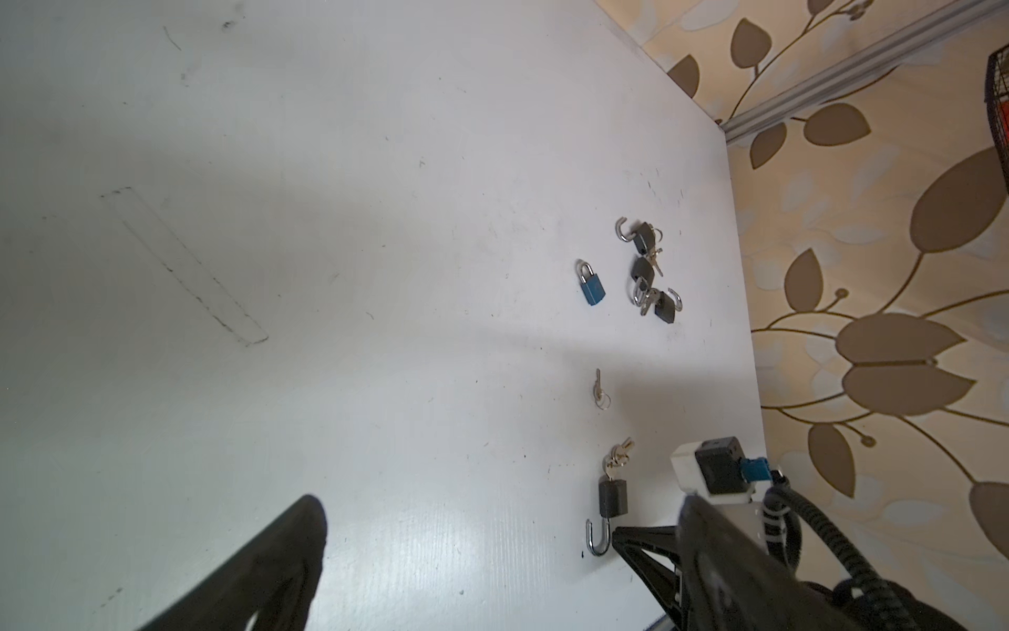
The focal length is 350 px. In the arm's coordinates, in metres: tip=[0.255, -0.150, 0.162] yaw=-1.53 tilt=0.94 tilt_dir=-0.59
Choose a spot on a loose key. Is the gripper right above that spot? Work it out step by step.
Loose key: at (599, 389)
Going straight down, the gripper lands at: (338, 459)
Gap right in the image: about 0.247 m
Gap up in the image: about 0.043 m
Image right, in the arm's axes = (cos(yaw), sin(yaw)) = (cos(-1.53), sin(-1.53)) = (0.041, -0.999)
Image up, in the arm's axes = (-sin(yaw), cos(yaw)) = (0.999, 0.041)
Move = gap right * image right + gap up * image up = 0.247 * (0.041, -0.999) + 0.043 * (0.999, 0.041) = (0.053, -0.245) m
Goal = tip + move = (0.255, -0.150) + (0.053, -0.245) = (0.308, -0.395) m
Distance to move = sqrt(0.053^2 + (-0.245)^2) = 0.251 m
Lined up (within 0.02 m)? 0.251 >= 0.02, so no
